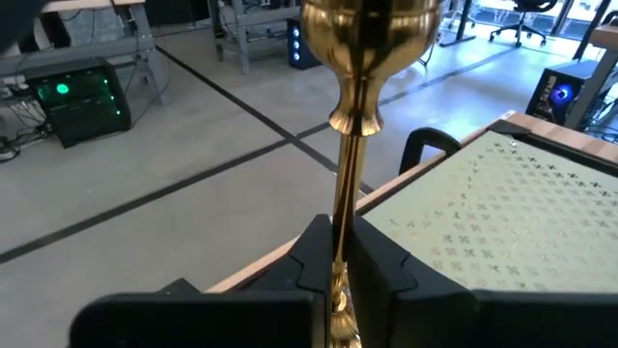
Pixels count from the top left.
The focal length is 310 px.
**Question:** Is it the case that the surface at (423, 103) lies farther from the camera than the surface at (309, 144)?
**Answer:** yes

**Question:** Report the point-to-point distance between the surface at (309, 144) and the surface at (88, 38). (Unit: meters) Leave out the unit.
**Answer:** 2.29

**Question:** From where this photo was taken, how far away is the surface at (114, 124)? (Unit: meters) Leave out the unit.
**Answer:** 2.53

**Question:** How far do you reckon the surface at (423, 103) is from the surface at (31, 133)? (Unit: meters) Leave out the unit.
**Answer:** 3.28

